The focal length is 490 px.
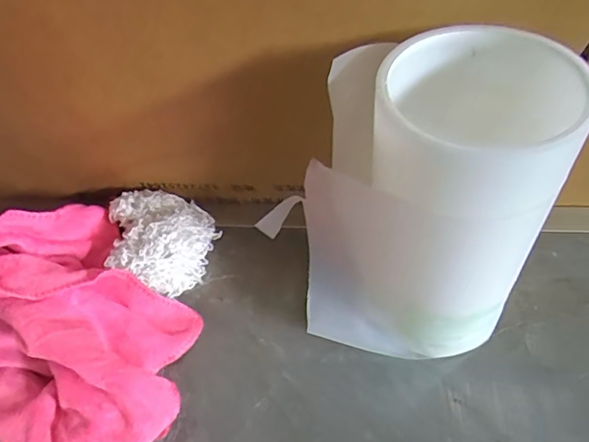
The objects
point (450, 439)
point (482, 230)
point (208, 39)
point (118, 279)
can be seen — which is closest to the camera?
point (482, 230)

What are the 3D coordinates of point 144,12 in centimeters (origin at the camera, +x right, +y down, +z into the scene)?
(-7.2, -10.0, 23.5)

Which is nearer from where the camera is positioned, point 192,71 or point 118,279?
point 192,71

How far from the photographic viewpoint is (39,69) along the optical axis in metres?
0.269

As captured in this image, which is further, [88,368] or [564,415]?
[564,415]

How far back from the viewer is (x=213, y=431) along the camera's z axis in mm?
304

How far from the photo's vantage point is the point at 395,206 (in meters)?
0.223

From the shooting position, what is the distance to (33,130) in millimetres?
321

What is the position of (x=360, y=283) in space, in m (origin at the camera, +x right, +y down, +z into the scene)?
(0.038, 0.036, 0.289)

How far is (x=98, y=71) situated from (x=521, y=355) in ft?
1.037

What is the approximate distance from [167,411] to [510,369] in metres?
0.216

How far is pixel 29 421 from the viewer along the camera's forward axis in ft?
0.868

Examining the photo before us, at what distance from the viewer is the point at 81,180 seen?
0.379 meters

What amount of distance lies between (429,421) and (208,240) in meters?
0.190

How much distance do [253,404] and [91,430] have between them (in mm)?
96

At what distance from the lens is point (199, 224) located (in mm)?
362

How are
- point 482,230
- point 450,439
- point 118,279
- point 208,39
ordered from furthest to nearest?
1. point 118,279
2. point 450,439
3. point 208,39
4. point 482,230

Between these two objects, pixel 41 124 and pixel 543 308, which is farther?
pixel 543 308

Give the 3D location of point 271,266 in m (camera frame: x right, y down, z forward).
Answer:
(-0.017, 0.034, 0.365)

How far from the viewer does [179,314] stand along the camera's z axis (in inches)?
13.34

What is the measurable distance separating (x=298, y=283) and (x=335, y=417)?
0.092 meters

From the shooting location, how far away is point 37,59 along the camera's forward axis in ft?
0.857

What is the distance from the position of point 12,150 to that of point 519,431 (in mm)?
379
